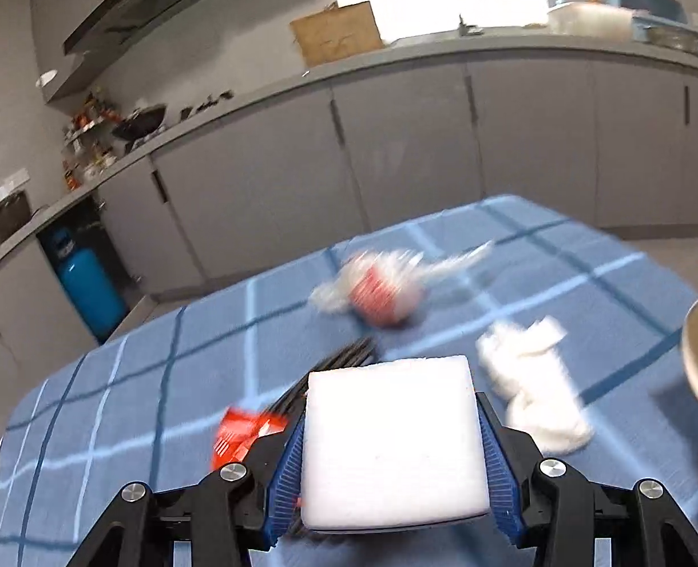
**please estimate depth for the crumpled white tissue at pixel (536, 386)
[centimetres] Reply in plain English.**
It's 18.1 cm away.

**Estimate the distance between the camera and the blue checked tablecloth at pixel (164, 397). [centimetres] Reply in plain English.**
Estimated at 29.8 cm.

**What depth would a depth sensor at the camera report for the white foam block at pixel (393, 443) (centimetres)? Reply in plain English.**
Around 9.3 cm.

**How far away does the spot at (537, 165) sit from the point where this was shot (centimetres)? Reply in plain English.**
That's 99.5 cm.

**Give the depth of the spot at (436, 38) relative to the camera. [centimetres] Reply in plain English.**
I'd estimate 125.8 cm.

**Where along the depth axis is the spot at (509, 469), counting from the camera (centimetres)? Reply in plain English.**
Maybe 7.0 cm.

**For this image, determine the depth of the spot at (382, 304). [centimetres] Reply in plain English.**
Depth: 27.0 cm.

